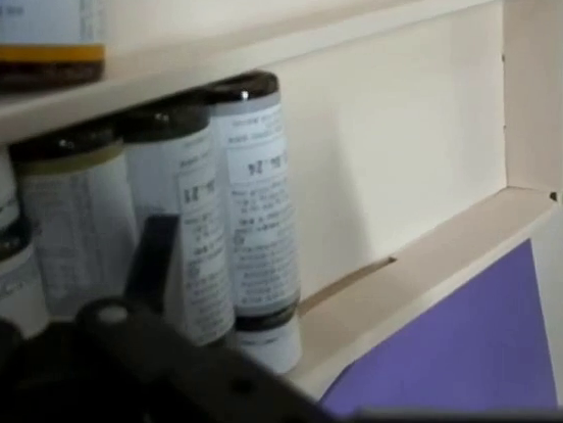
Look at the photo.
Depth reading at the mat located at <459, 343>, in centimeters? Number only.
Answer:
31.9
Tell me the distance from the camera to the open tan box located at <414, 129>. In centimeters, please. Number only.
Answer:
26.6
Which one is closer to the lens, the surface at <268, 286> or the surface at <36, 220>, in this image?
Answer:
surface at <36, 220>
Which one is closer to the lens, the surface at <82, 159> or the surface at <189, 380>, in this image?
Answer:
surface at <189, 380>
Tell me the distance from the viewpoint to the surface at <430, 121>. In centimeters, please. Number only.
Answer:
27.2
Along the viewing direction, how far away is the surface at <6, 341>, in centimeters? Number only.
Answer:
10.6
